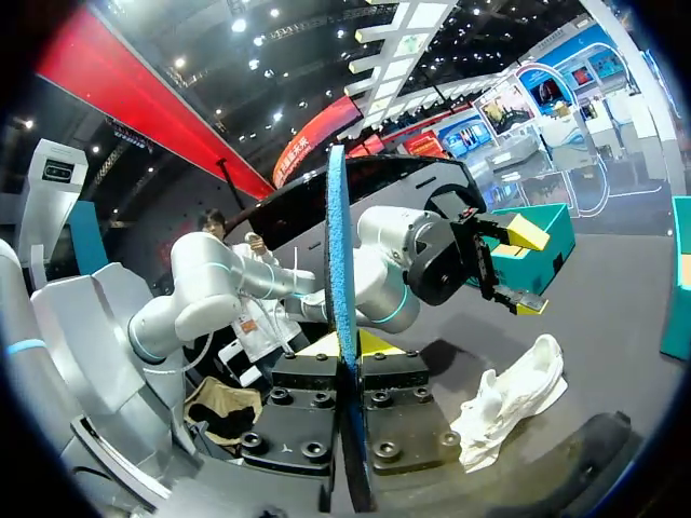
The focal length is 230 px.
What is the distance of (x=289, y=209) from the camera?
2.639 meters

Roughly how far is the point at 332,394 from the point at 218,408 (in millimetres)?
2196

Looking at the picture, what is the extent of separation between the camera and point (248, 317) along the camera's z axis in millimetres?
1269

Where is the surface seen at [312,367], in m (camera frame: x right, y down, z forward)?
(-0.015, 0.047, 0.081)

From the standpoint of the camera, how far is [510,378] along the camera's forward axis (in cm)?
23.4

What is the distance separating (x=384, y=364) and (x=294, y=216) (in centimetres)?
269.2

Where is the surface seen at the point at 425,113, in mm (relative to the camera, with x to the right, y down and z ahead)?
(2499, -4484, 6381)

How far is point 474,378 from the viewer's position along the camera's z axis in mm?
372

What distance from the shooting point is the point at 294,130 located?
19.997 ft

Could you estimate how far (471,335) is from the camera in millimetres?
500

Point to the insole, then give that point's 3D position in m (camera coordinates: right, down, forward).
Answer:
[340,313], at (-0.004, 0.027, 0.094)

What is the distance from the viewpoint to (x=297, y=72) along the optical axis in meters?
4.373

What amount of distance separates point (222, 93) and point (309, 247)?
15.036 feet

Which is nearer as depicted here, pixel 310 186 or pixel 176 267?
pixel 176 267

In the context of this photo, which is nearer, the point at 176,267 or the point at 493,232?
the point at 493,232

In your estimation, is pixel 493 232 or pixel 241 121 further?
pixel 241 121

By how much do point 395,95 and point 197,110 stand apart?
5783mm

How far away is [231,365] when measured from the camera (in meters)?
2.008

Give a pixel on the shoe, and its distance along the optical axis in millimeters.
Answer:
(513, 400), 187 millimeters
